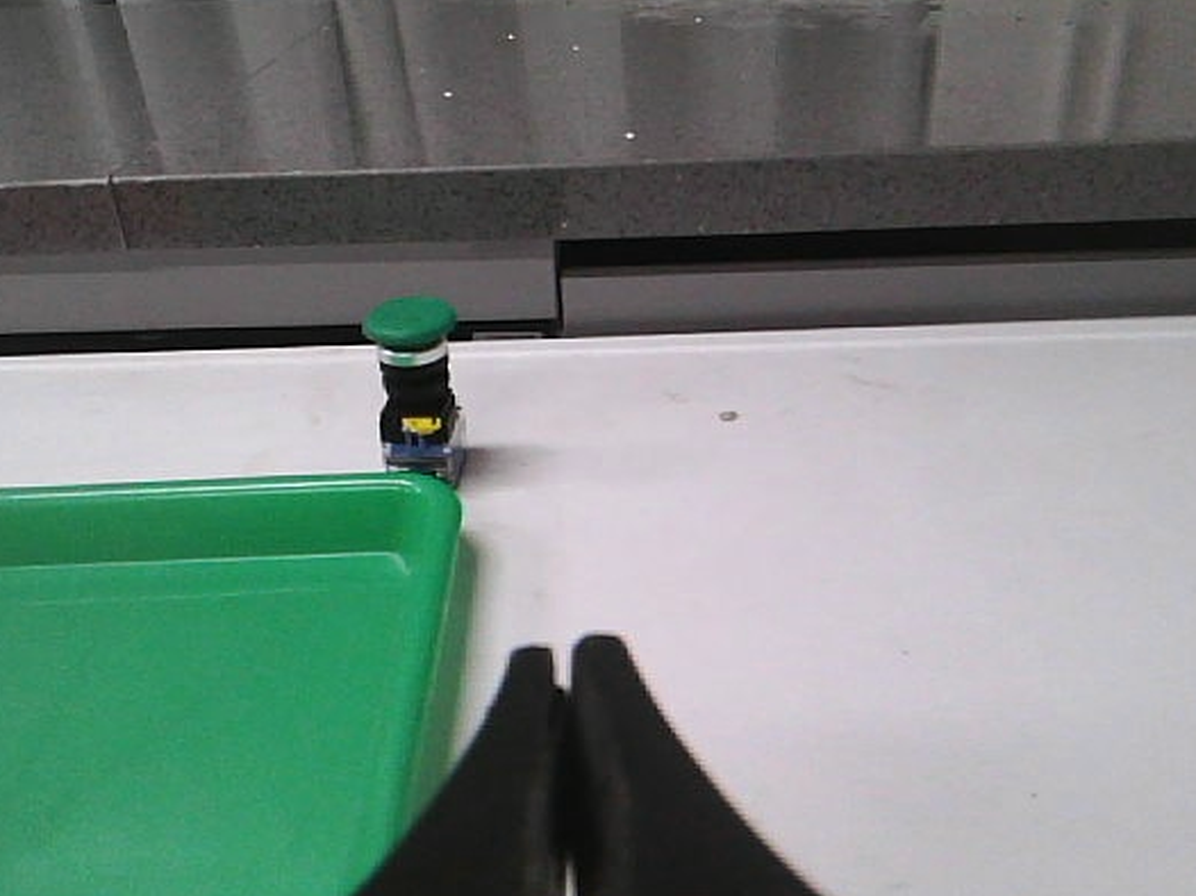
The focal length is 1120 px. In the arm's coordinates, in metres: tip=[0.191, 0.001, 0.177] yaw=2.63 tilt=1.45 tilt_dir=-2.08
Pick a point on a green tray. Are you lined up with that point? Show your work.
Green tray: at (114, 699)
Where the gripper would land if lowered straight down: below the picture
Gap right in the picture: about -0.163 m
Gap up in the picture: about 0.202 m
Picture right, in the arm's axes = (cos(yaw), sin(yaw)) = (cos(2.63), sin(2.63)) = (-0.872, 0.490)
Picture up, in the arm's axes = (-sin(yaw), cos(yaw)) = (-0.490, -0.872)
Move = gap right * picture right + gap up * picture up = -0.163 * (-0.872, 0.490) + 0.202 * (-0.490, -0.872) = (0.043, -0.256) m
Target = tip + move = (0.191, 0.001) + (0.043, -0.256) = (0.234, -0.255) m
Length of the move = sqrt(0.043^2 + (-0.256)^2) = 0.260 m
Lined up (within 0.02 m)? 0.260 >= 0.02, so no
